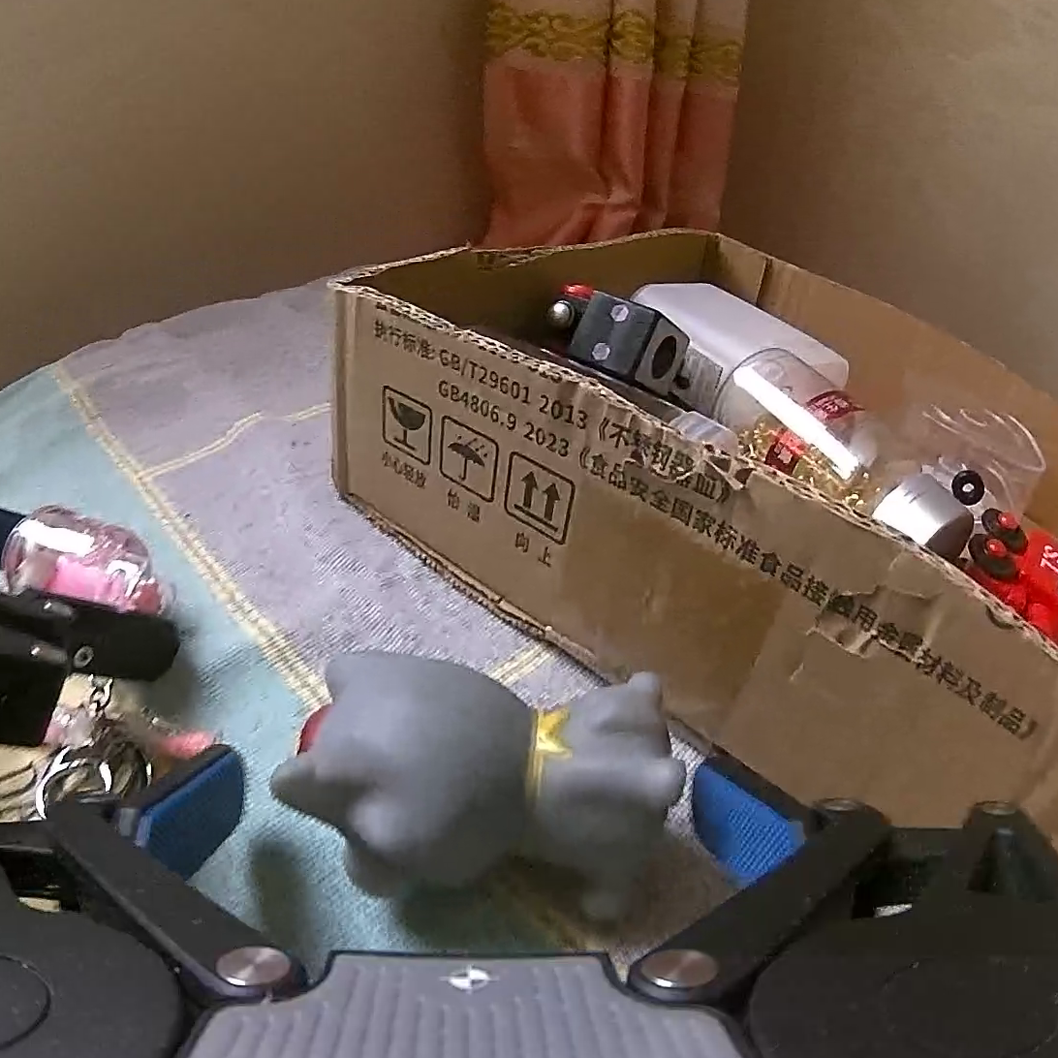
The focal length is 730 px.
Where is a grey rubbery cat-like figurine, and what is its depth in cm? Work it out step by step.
Location: (436, 771)
Edge pixels: (277, 769), (674, 801)
Apparent span = sqrt((674 - 277)^2 + (801 - 769)^2) = 398 px
Physical span ≈ 6.6 cm
Depth = focal length * physical span / apparent span = 730 * 6.6 / 398 = 12.1 cm
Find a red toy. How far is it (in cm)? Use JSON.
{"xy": [1034, 575], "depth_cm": 17.7}
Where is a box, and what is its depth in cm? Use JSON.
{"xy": [802, 636], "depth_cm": 14.3}
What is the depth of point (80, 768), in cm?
15.5
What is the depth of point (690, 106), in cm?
56.3
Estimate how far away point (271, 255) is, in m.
0.587
